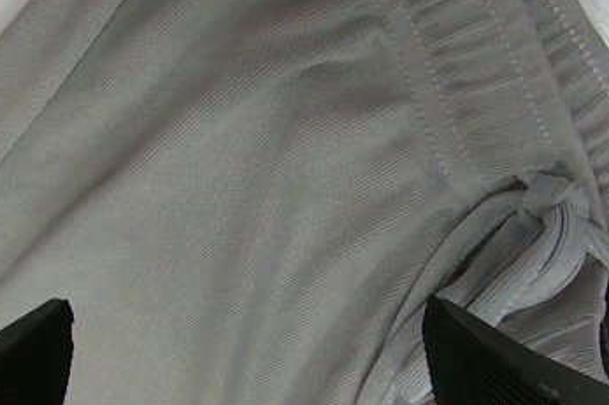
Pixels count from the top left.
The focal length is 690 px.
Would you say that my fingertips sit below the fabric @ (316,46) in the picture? Yes.
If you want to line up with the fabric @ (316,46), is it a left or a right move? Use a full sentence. Relative to the end effector, the fabric @ (316,46) falls on the right.
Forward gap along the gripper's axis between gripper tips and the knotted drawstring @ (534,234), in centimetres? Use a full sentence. The knotted drawstring @ (534,234) lies ahead of the gripper tips, along the gripper axis, by 3.2cm.
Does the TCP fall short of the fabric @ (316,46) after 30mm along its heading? Yes
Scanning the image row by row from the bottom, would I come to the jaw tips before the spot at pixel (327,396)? No.
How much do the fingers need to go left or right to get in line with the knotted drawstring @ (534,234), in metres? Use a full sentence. Centering the tool tip on the knotted drawstring @ (534,234) calls for a sideways translation of 0.076m to the right.
